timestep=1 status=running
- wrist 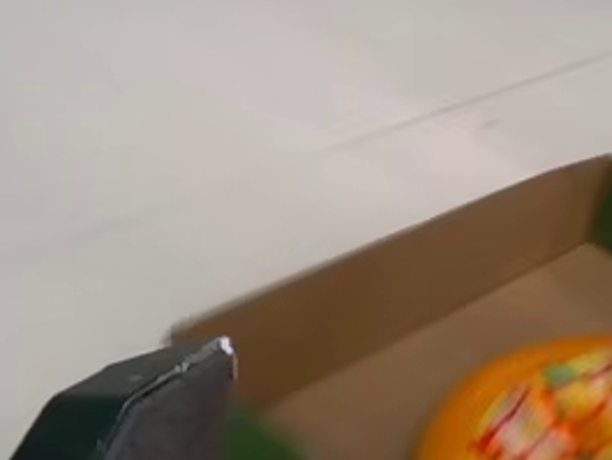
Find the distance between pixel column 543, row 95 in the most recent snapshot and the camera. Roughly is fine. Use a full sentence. The estimated depth of pixel column 543, row 95 in the most recent snapshot from the camera is 0.51 meters.
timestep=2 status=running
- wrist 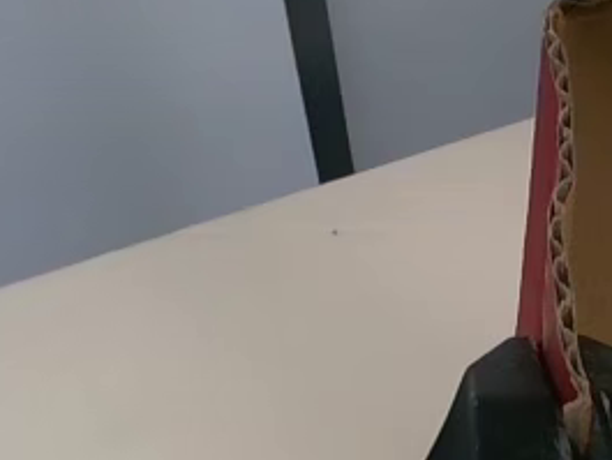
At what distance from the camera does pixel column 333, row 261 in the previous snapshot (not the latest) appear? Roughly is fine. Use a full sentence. Seen from the camera, pixel column 333, row 261 in the previous snapshot (not the latest) lies at a depth of 0.30 meters.
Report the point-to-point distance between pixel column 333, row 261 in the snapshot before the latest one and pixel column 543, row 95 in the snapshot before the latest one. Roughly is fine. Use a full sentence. The estimated distance from pixel column 543, row 95 in the snapshot before the latest one to pixel column 333, row 261 in the snapshot before the latest one is 0.26 meters.
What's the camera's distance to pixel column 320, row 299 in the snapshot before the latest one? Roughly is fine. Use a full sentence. The distance from the camera to pixel column 320, row 299 in the snapshot before the latest one is 0.30 meters.
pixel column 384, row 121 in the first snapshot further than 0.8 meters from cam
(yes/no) no
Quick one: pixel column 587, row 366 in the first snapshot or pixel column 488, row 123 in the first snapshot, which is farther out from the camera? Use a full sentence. Comparing how far pixel column 488, row 123 in the first snapshot and pixel column 587, row 366 in the first snapshot are from the camera, the farther is pixel column 488, row 123 in the first snapshot.
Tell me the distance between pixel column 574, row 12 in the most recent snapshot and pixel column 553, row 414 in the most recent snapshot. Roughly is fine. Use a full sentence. Pixel column 553, row 414 in the most recent snapshot lies at a distance from pixel column 574, row 12 in the most recent snapshot of about 0.04 meters.
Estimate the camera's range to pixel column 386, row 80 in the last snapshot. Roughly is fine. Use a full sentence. The estimated depth of pixel column 386, row 80 in the last snapshot from the camera is 0.90 meters.
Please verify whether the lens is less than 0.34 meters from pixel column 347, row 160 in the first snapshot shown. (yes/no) no
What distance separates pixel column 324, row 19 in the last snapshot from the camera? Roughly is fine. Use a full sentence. The camera sees pixel column 324, row 19 in the last snapshot at a depth of 0.86 meters.
